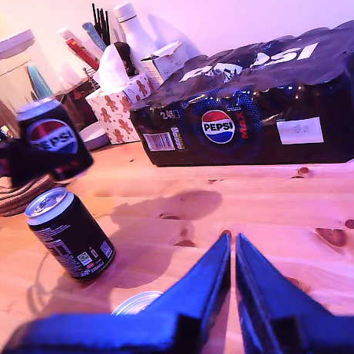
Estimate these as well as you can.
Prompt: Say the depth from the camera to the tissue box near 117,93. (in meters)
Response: approximately 0.738 m

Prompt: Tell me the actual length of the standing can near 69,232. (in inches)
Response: approximately 5.0 in

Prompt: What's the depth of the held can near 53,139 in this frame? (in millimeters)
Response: approximately 473 mm

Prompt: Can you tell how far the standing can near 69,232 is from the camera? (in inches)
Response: approximately 16.7 in

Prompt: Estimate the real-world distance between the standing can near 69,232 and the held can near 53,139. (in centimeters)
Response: approximately 13.5 cm

